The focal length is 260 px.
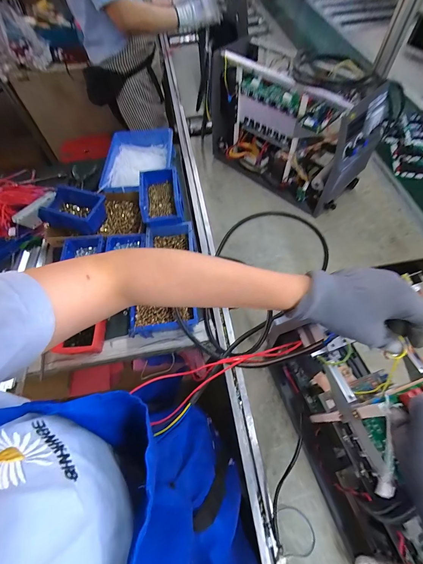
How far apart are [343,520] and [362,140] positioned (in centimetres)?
80.4

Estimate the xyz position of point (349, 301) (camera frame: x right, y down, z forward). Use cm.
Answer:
(13.4, 1.9, 25.6)

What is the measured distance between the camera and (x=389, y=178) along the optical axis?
2.878ft

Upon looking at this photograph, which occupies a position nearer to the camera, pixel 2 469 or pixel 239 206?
pixel 2 469

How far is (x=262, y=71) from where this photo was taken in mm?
721

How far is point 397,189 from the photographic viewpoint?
0.86 meters

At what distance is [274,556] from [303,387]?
281mm

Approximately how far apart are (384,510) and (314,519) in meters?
0.22

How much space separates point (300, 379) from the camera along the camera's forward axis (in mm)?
562

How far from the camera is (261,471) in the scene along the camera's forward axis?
51.6 cm

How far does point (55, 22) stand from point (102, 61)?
75.0 cm

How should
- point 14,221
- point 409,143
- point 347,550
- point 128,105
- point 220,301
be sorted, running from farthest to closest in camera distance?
point 128,105 → point 409,143 → point 14,221 → point 347,550 → point 220,301

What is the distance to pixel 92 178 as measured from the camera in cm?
91.6

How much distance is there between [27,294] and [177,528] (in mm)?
249

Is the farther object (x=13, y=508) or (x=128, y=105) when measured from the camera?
(x=128, y=105)

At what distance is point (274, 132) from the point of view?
77.2 cm

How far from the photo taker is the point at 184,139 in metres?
1.03

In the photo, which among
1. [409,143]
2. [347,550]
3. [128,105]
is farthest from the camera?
[128,105]

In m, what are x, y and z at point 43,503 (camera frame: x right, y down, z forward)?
(-0.096, 0.126, 0.150)

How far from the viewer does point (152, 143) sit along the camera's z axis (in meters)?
0.91

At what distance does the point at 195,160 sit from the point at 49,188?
1.692ft

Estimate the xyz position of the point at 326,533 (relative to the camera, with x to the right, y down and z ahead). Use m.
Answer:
(0.202, 0.443, 0.464)
